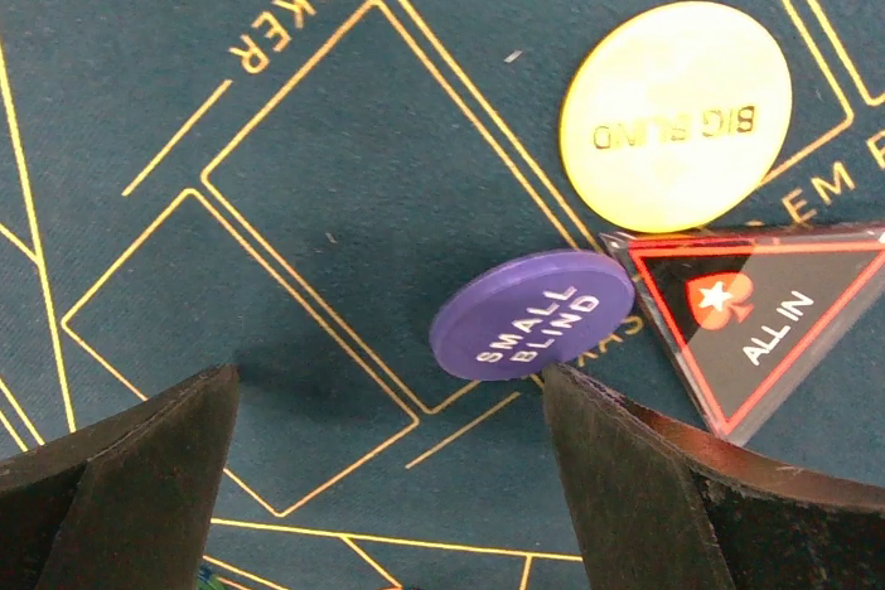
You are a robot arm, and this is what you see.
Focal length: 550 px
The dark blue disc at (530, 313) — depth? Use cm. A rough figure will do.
13 centimeters

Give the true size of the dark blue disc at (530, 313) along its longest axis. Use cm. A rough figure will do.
5 centimeters

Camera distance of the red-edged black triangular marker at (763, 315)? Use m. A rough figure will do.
0.13 meters

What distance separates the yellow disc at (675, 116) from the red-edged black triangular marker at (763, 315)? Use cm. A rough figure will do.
5 centimeters

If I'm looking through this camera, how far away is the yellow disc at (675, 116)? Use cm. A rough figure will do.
12 centimeters

